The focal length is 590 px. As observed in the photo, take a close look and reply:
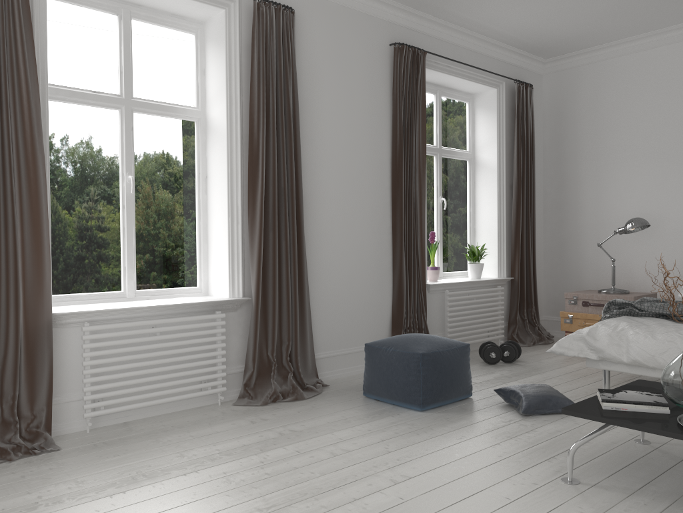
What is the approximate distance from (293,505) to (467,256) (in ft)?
13.2

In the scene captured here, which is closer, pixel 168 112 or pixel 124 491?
pixel 124 491

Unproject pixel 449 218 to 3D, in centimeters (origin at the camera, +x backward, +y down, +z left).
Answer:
(-606, -39, -110)

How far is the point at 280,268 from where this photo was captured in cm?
409

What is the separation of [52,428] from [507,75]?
521cm

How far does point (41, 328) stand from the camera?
3.06 m

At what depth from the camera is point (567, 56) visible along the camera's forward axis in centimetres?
627

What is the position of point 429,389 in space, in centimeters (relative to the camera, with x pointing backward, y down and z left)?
(-362, 81, -54)

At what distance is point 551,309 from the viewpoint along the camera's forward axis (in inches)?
258

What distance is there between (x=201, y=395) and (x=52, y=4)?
8.33 feet

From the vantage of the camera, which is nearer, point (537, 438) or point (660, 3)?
point (537, 438)

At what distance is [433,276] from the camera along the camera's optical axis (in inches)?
218

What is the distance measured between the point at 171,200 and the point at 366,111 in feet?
5.71

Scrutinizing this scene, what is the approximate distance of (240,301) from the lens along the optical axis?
12.9ft

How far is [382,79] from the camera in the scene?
16.1ft

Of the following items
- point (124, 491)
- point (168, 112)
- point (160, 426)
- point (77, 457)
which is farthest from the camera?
point (168, 112)

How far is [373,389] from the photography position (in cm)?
385

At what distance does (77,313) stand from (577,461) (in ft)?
8.79

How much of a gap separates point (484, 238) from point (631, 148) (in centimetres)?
167

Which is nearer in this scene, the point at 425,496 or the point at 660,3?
the point at 425,496

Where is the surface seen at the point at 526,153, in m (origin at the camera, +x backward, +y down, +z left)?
(-6.17, -1.07, -1.93)

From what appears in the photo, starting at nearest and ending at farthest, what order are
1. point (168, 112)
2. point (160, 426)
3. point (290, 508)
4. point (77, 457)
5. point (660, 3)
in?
point (290, 508) < point (77, 457) < point (160, 426) < point (168, 112) < point (660, 3)

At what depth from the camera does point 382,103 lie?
4906 millimetres
